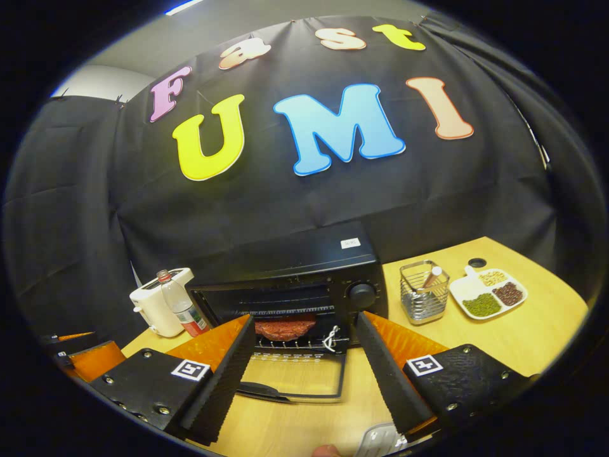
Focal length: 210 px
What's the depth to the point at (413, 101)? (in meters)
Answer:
0.468 meters
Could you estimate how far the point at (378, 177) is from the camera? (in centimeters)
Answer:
54.5 centimeters
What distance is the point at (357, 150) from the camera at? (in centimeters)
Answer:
53.9 centimeters
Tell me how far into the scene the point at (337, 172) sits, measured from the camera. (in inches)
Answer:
22.3 inches
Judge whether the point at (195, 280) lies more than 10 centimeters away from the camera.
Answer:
yes
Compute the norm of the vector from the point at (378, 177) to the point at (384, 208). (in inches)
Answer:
4.1 inches
